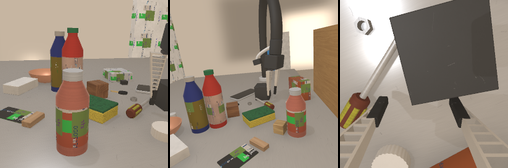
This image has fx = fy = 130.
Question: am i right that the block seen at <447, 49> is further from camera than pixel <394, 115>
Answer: No.

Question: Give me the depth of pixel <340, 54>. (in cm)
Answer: 15.9 centimetres.

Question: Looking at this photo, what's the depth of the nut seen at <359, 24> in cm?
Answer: 14.5 centimetres.

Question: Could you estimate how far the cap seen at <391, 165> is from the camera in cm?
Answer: 17.5 centimetres.

